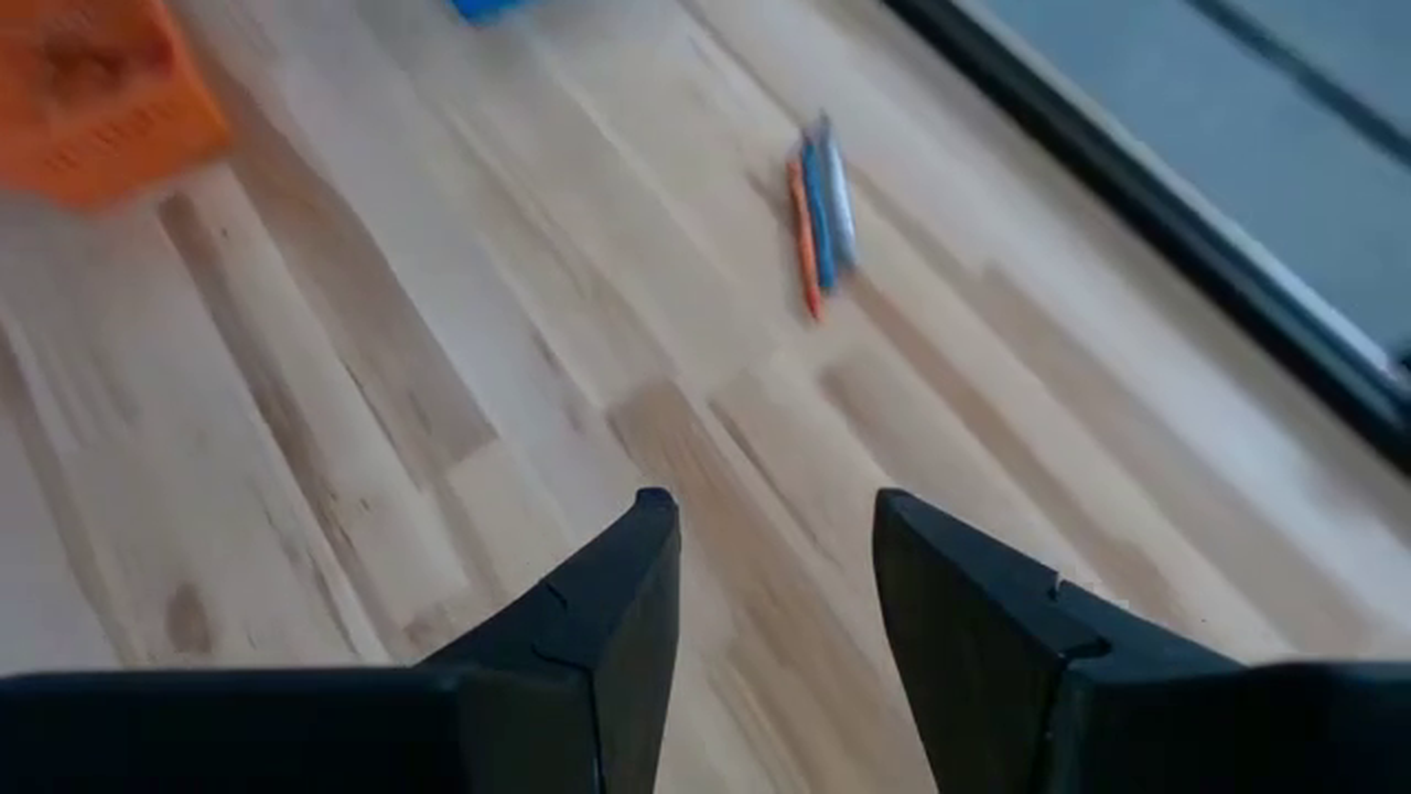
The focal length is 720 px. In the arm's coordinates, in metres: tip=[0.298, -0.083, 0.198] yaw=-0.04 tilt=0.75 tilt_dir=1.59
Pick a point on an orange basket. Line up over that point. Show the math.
Orange basket: at (111, 111)
Going straight down, the gripper lands at: (770, 625)
Error right in the picture ~ -0.317 m
Error up in the picture ~ 0.233 m
Picture right, in the arm's axes = (cos(yaw), sin(yaw)) = (cos(-0.04), sin(-0.04)) = (0.999, -0.040)
Picture up, in the arm's axes = (-sin(yaw), cos(yaw)) = (0.040, 0.999)
Move = error right * picture right + error up * picture up = -0.317 * (0.999, -0.040) + 0.233 * (0.040, 0.999) = (-0.307, 0.245) m
New position = tip + move = (0.298, -0.083) + (-0.307, 0.245) = (-0.009, 0.162) m
Length of the move = sqrt((-0.307)**2 + 0.245**2) = 0.393 m
Already lined up (within 0.02 m)? 0.393 >= 0.02, so no
